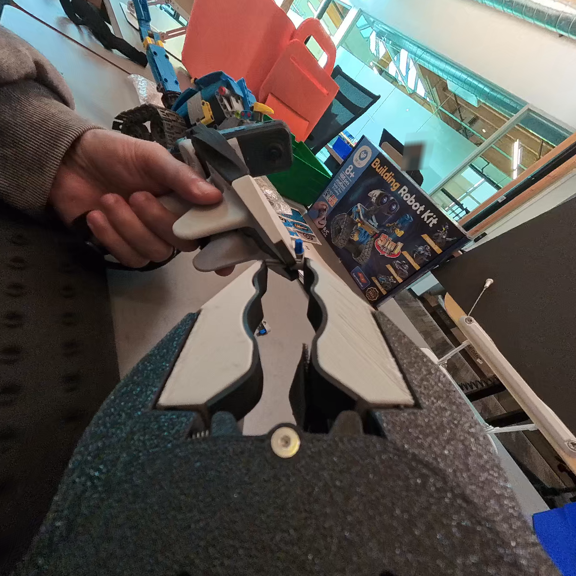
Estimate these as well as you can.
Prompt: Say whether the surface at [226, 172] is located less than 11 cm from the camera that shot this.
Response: nope

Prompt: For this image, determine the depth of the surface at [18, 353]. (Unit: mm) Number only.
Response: 131

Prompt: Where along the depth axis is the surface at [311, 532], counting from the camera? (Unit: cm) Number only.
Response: 4.0

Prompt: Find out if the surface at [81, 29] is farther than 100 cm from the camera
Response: nope

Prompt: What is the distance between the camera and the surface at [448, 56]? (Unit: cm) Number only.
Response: 347.6

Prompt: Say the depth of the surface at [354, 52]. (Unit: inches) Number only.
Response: 186.3

